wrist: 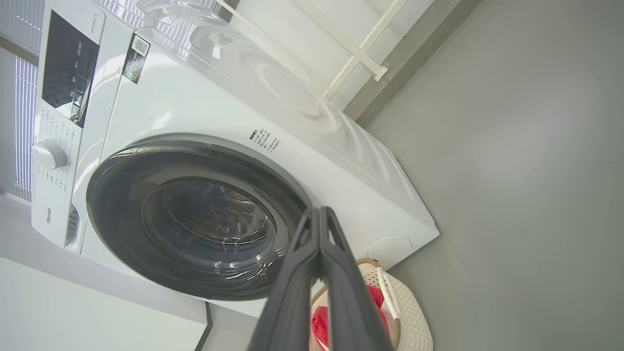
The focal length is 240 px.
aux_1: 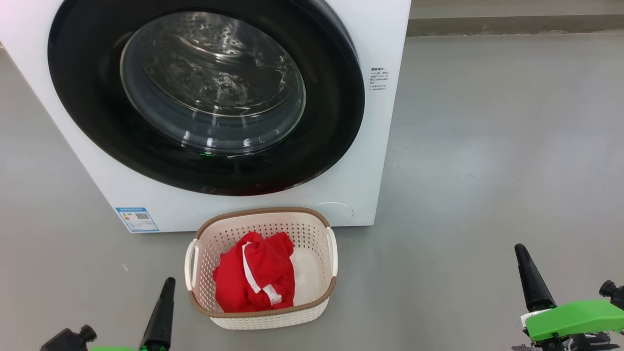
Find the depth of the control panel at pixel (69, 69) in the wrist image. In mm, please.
360 mm

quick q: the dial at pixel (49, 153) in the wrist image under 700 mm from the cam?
Yes

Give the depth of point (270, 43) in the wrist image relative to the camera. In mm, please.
1168 mm

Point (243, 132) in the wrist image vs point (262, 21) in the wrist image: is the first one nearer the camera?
Yes

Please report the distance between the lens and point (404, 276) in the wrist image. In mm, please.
676 mm

